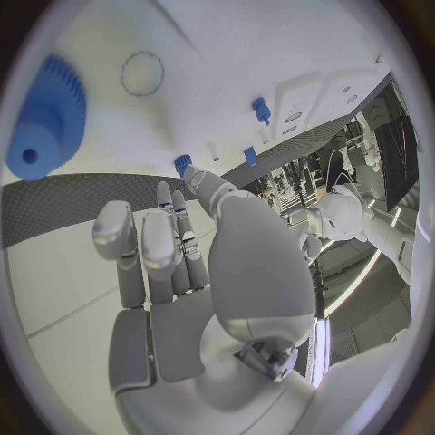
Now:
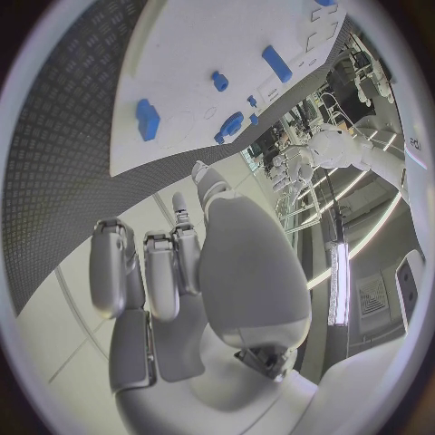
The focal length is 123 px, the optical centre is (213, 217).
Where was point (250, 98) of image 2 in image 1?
[261, 104]
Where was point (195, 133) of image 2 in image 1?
[118, 137]
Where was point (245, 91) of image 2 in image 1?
[257, 74]
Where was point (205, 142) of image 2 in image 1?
[156, 168]
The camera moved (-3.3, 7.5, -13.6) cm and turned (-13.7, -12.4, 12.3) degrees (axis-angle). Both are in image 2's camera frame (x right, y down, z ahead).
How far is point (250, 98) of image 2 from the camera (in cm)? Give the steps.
Same point in image 1: (261, 104)
Lens distortion: too large to triangulate
Depth ≈ 19.7 cm
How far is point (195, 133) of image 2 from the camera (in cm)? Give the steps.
Same point in image 1: (118, 137)
Lens distortion: too large to triangulate
Depth ≈ 20.7 cm
